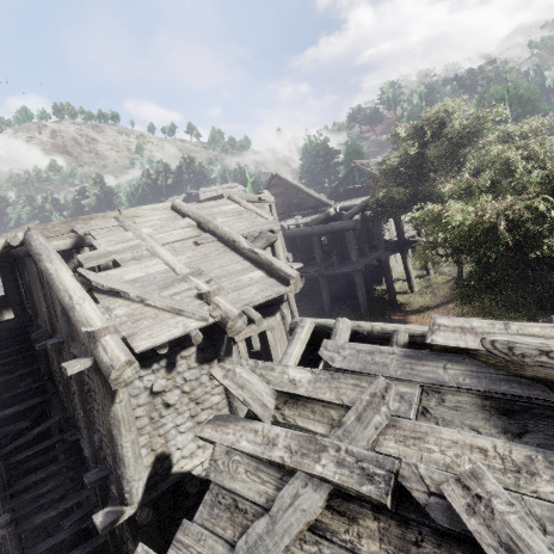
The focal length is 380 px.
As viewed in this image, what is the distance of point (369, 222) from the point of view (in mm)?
24383

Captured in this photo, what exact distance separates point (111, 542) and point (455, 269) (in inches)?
842

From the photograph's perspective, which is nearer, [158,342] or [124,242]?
[158,342]

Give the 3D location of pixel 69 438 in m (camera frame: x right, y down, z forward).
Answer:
(-5.82, 4.49, 10.81)

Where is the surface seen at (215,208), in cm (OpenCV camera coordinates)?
(-229, -256, 1382)

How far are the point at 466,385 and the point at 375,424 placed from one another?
942mm

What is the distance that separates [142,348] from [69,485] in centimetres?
654

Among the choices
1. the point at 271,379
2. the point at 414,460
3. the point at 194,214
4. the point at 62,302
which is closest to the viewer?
the point at 414,460

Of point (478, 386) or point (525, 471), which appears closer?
point (525, 471)

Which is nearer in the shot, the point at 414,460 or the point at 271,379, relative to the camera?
the point at 414,460

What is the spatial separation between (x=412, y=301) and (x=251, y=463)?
19.6 meters

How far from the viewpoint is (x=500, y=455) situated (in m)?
3.33

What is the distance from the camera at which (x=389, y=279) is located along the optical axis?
21518mm

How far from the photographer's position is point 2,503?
33.7 feet

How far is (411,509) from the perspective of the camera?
3389mm

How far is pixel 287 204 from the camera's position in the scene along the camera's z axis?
25.9m

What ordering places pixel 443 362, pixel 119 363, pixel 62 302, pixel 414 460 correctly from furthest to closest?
pixel 62 302
pixel 119 363
pixel 443 362
pixel 414 460

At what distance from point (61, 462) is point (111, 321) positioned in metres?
6.44

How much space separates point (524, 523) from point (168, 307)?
6.87 metres

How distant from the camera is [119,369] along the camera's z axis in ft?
22.1

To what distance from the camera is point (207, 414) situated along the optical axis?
8728mm

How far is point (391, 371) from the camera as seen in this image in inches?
170

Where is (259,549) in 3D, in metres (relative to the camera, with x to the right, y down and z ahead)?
(-0.17, 2.43, 3.64)
